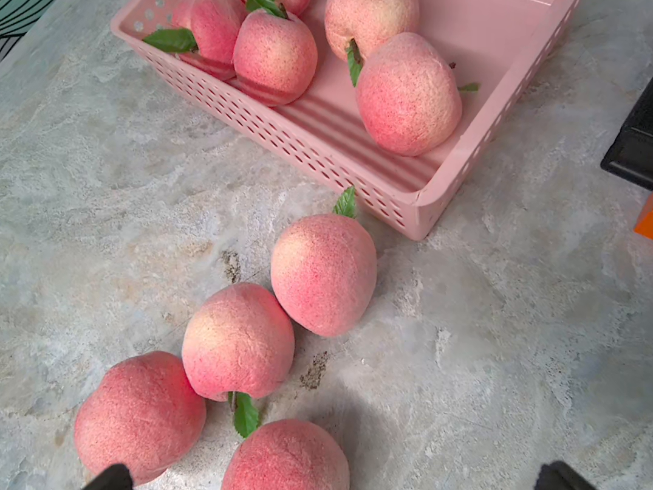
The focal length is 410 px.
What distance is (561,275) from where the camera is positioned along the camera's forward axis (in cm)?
27.9

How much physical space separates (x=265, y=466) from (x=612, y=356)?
0.722ft

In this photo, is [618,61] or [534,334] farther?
[618,61]

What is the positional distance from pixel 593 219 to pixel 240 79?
296 mm

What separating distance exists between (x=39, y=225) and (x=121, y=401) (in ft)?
0.876

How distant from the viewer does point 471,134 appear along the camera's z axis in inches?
9.57

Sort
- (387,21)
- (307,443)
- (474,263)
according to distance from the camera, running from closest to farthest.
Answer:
(307,443) → (474,263) → (387,21)

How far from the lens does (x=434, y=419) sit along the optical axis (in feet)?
0.877

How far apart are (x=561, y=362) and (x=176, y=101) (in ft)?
1.361

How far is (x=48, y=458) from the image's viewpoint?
1.069 feet

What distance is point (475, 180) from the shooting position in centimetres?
31.8

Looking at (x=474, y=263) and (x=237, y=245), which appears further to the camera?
(x=237, y=245)

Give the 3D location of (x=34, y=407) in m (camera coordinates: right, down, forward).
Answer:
(-0.250, 0.130, 0.346)

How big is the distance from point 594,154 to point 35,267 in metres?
0.504

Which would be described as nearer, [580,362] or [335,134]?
[580,362]

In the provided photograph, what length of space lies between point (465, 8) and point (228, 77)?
0.229 m

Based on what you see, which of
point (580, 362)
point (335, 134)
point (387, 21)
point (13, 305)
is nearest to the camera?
point (580, 362)

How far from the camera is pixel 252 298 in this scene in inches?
10.63

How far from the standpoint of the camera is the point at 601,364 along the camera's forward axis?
25.6 cm

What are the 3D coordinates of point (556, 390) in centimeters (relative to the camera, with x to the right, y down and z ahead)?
(14.5, 8.5, 25.7)

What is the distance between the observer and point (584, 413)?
0.818ft

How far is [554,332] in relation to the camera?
0.879 feet

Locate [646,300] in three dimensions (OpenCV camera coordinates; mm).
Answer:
(204, 33, 262)
